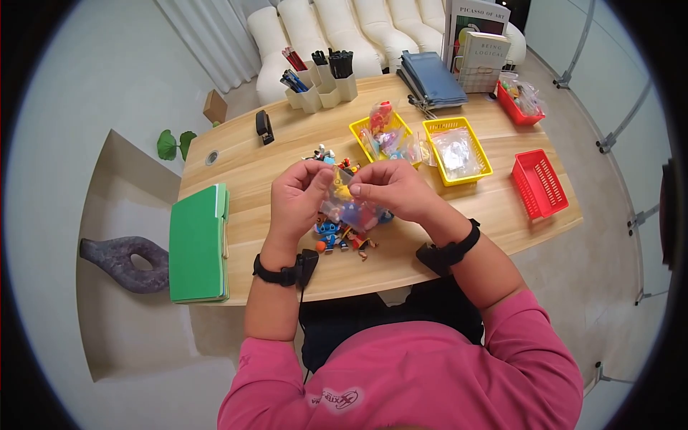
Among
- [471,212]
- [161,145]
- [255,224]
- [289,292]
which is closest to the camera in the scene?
[289,292]

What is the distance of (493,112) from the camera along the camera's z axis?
475 mm

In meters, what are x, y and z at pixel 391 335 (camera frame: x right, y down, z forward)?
(0.092, 0.224, 0.356)

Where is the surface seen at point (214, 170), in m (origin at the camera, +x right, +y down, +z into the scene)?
(-0.392, -0.137, 0.590)

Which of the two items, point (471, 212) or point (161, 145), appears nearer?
point (471, 212)

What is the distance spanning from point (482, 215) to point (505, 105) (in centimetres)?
37.1

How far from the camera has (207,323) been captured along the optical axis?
3.862 feet

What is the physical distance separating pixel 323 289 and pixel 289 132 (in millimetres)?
416

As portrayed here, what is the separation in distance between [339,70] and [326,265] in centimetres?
46.9

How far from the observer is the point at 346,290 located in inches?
15.96

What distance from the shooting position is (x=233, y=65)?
1638 millimetres

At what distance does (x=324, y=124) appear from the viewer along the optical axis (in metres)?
0.552

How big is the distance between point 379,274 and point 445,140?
303 mm

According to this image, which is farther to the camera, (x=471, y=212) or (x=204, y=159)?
(x=204, y=159)

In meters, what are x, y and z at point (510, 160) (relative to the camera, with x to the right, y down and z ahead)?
(0.428, -0.138, 0.424)

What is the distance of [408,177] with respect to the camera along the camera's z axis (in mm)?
309

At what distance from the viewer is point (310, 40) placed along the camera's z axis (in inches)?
55.48

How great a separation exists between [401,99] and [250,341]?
0.681m

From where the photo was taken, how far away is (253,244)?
50.2 cm

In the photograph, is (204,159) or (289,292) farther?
(204,159)

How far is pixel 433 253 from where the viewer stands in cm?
35.7

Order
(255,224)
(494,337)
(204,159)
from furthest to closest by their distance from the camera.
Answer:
1. (204,159)
2. (255,224)
3. (494,337)

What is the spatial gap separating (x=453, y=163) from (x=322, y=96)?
1.245ft
